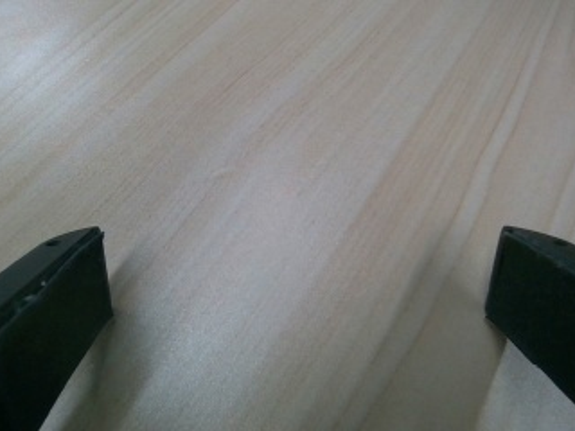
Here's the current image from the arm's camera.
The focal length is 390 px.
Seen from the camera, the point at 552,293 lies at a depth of seven centimetres.
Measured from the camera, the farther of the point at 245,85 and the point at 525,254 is the point at 245,85.
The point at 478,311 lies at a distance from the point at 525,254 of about three centimetres.
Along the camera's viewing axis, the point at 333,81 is thirteen centimetres out.
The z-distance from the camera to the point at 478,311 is ten centimetres.
